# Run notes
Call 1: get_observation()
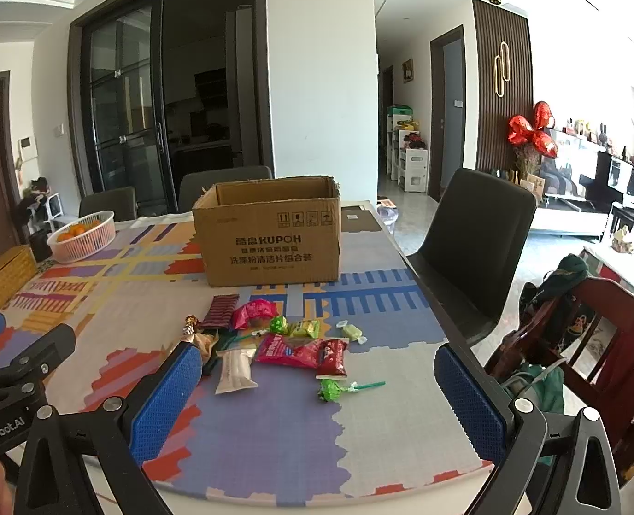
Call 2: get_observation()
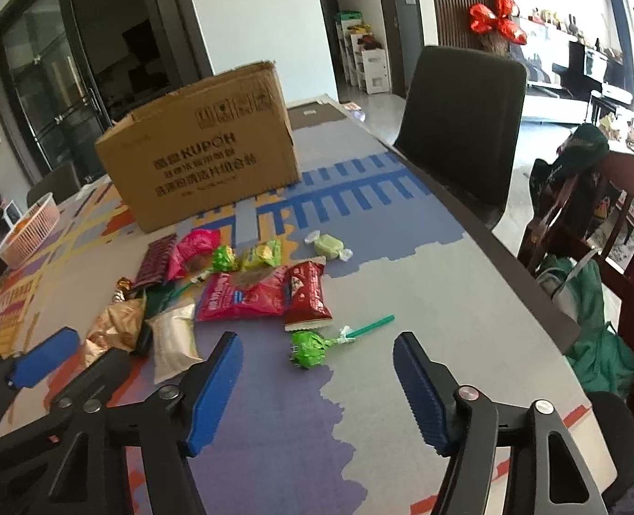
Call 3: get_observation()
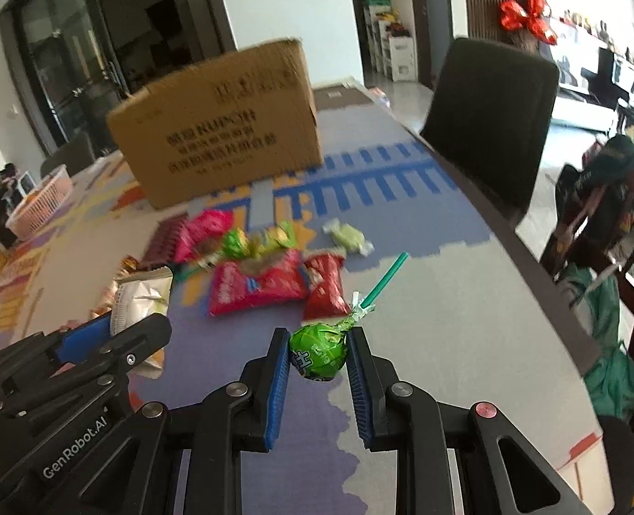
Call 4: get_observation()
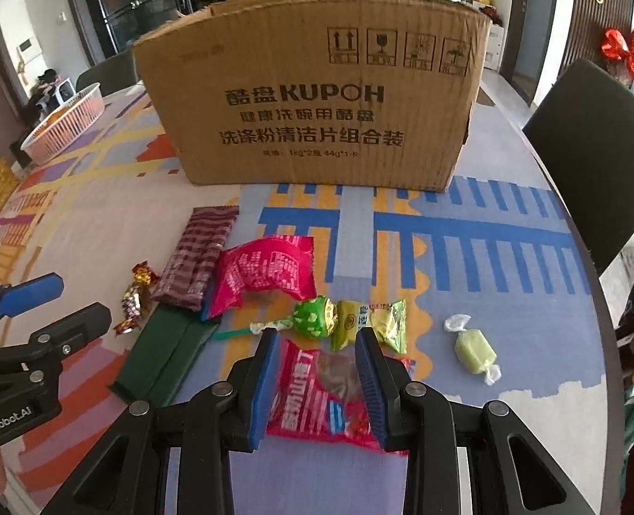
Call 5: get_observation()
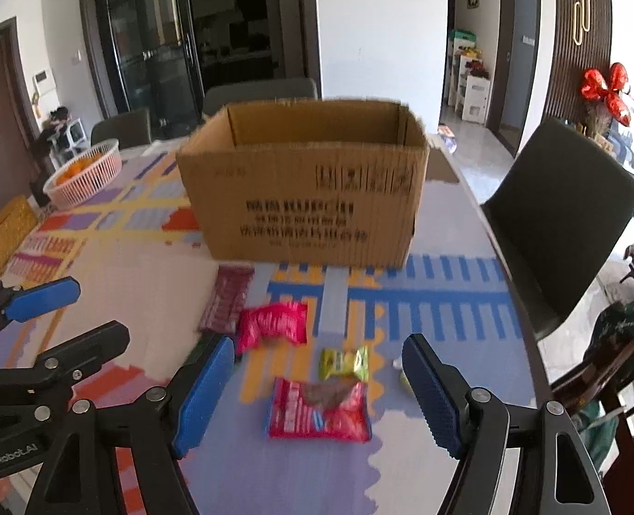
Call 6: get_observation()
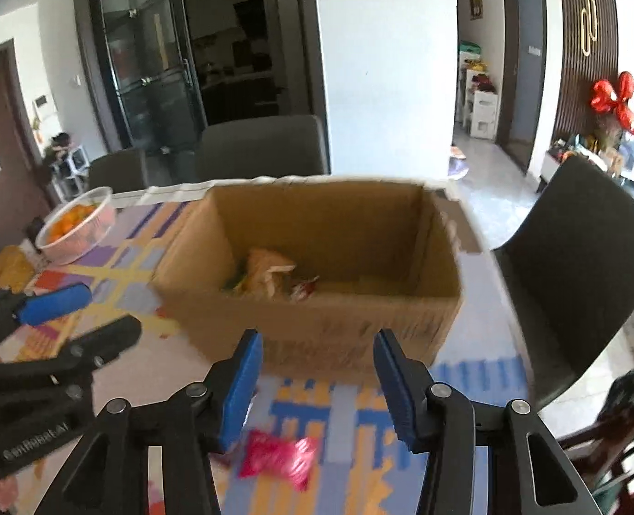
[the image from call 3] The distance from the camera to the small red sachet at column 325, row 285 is 8 in.
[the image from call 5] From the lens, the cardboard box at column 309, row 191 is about 10 in away.
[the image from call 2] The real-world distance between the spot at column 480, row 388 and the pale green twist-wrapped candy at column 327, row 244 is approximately 7 in.
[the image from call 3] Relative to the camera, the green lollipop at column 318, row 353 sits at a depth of 4 in.
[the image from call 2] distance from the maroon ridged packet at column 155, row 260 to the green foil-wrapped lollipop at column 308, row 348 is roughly 9 in
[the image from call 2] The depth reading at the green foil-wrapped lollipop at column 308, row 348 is 7 in.
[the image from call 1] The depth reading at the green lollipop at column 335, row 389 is 11 in.
